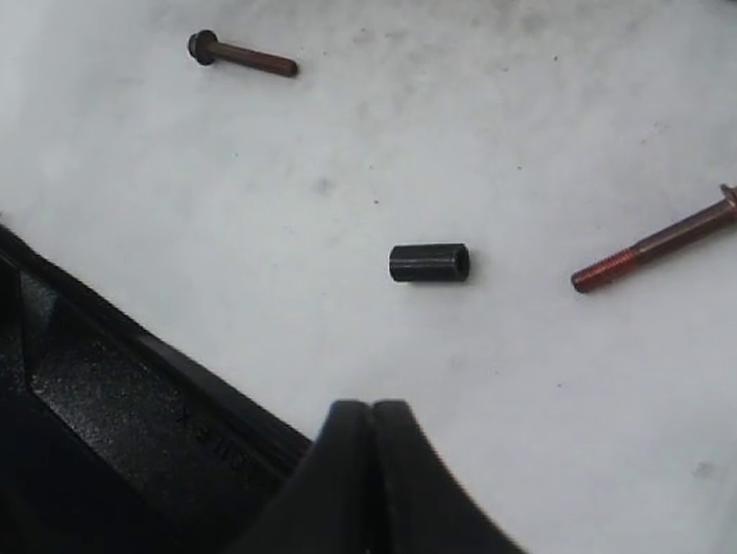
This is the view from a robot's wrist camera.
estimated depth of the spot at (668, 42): 27.9 cm
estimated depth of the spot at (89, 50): 46.8 cm
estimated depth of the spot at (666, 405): 26.2 cm
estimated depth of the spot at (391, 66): 34.5 cm
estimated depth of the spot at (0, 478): 43.7 cm
